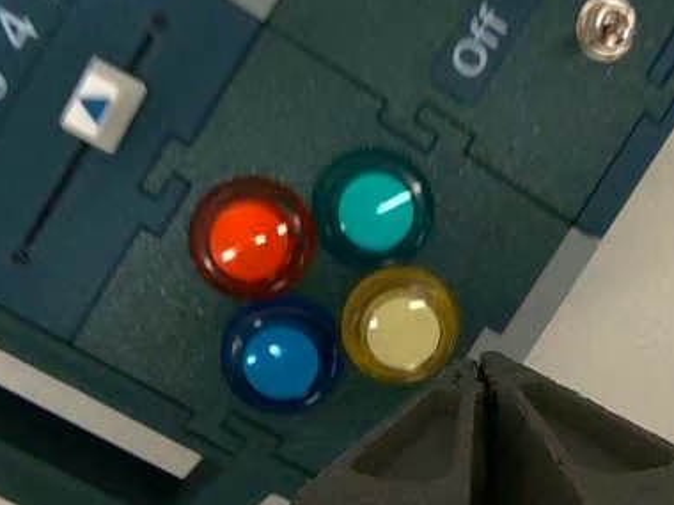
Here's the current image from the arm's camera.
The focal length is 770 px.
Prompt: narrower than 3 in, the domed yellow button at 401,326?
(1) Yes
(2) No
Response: 1

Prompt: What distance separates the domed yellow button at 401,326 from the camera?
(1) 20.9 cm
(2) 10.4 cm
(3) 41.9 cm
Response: 1

